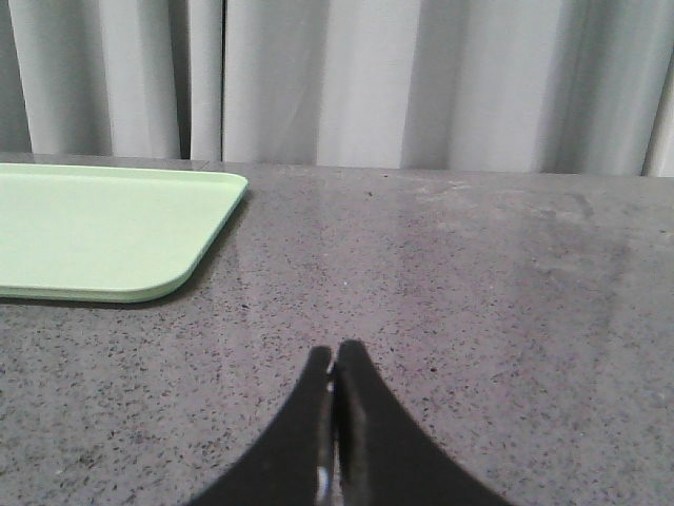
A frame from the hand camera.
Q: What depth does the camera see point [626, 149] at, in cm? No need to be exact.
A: About 64 cm.
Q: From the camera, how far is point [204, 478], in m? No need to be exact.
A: 0.21 m, roughly.
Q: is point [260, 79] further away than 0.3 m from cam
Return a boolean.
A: true
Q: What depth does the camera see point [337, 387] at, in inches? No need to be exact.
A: Close to 4 in.
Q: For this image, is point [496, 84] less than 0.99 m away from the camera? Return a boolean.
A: true
